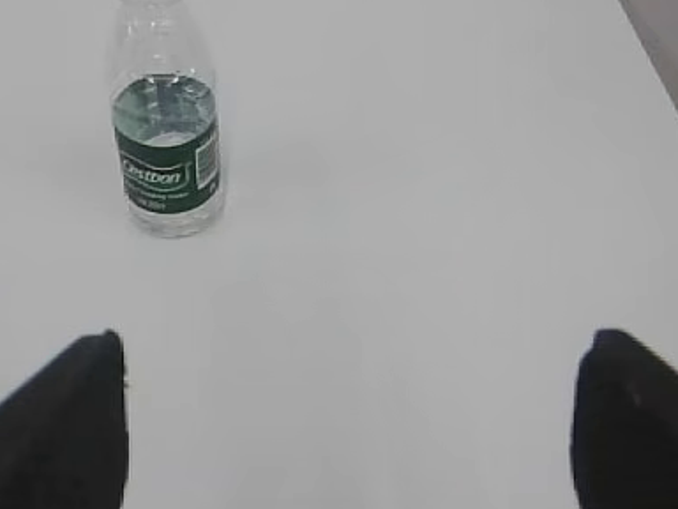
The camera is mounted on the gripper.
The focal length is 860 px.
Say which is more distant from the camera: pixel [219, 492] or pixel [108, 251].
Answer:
pixel [108, 251]
